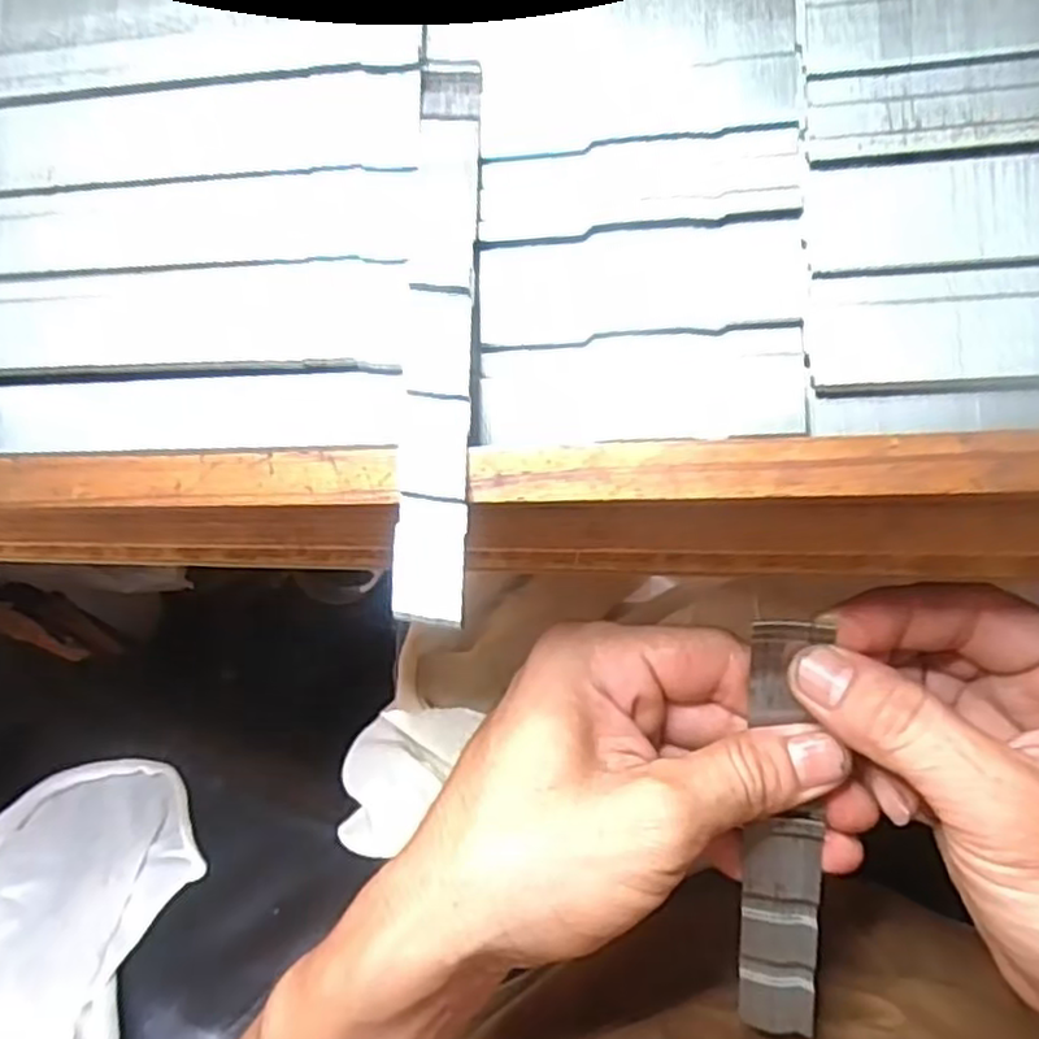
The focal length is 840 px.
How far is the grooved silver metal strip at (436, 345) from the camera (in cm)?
18.9
